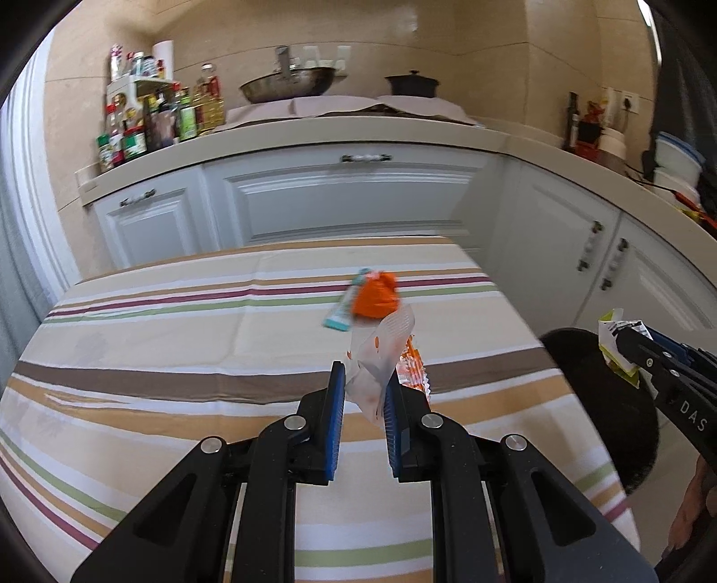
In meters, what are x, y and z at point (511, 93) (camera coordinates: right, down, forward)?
(0.500, -0.694, 0.621)

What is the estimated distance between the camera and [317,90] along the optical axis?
0.64 metres

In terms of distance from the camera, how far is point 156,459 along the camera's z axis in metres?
0.14

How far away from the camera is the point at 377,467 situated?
15.4 centimetres

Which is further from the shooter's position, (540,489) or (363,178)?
(363,178)

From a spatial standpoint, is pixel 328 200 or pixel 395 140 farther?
pixel 328 200

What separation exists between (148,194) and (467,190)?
33.16 inches

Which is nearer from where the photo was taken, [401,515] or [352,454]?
[401,515]

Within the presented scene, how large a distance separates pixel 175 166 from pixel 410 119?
561 mm

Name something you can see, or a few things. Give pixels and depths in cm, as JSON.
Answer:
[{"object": "striped tablecloth", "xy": [179, 359], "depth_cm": 21.6}]

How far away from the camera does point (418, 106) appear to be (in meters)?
0.59

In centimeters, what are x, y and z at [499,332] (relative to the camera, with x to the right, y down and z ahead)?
(13.7, 3.2, 24.9)

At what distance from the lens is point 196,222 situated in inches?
23.01

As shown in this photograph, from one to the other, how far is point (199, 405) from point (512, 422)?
24.5 cm

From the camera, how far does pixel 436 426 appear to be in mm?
74

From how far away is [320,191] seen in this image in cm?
62.3

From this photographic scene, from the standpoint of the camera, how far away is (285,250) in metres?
0.38

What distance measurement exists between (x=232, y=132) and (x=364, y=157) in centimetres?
30.9
